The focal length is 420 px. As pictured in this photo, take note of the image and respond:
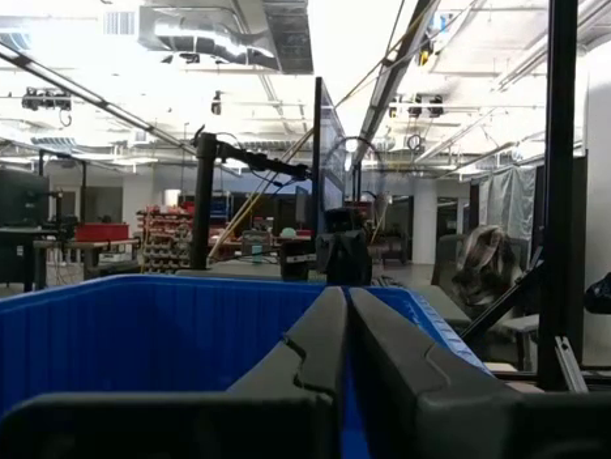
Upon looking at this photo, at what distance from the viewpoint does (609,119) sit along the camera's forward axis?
3120 millimetres

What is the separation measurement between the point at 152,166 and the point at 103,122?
28.05 inches

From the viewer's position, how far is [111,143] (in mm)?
4960

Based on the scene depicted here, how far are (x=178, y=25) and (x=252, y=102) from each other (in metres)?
1.457

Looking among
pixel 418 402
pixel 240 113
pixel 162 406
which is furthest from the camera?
pixel 240 113

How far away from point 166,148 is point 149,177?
40.5 centimetres

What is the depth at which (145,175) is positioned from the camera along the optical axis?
5.116 meters

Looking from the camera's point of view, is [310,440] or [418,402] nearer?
[310,440]

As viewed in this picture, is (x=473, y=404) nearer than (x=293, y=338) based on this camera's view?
Yes

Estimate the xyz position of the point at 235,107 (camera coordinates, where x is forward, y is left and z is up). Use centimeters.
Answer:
(495.9, 81.9, 142.1)

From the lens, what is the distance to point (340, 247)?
28.52 inches

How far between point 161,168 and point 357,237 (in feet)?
15.803

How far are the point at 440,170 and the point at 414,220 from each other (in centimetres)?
66.9

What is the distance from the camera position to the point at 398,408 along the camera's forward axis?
2.57 inches

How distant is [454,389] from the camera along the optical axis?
0.058 metres

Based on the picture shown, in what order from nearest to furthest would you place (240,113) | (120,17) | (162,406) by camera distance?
(162,406), (120,17), (240,113)

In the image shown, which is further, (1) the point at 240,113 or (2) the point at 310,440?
(1) the point at 240,113

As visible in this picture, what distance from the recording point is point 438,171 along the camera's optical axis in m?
4.971

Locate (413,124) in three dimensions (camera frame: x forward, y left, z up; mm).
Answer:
(4932, -1257, 1219)

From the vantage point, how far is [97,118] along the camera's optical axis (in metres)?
4.815

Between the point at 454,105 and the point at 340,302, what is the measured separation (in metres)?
5.191

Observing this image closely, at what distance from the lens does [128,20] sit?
346.5 cm

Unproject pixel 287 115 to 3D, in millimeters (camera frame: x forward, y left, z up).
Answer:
(4946, 207, 1325)
